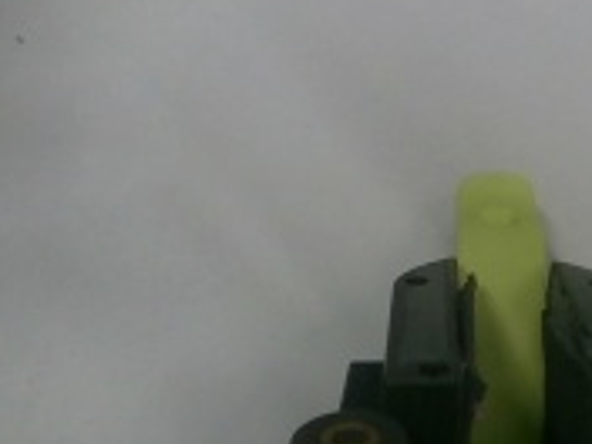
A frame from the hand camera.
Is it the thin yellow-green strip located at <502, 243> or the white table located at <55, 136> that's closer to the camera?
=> The thin yellow-green strip.
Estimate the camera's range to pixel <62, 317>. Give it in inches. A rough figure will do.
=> ~5 in.
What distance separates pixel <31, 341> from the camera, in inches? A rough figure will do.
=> ~5 in.
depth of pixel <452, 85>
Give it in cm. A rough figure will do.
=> ~14 cm.
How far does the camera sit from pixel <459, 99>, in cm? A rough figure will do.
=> ~14 cm.
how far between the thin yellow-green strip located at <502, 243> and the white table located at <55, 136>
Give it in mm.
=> ~94 mm.
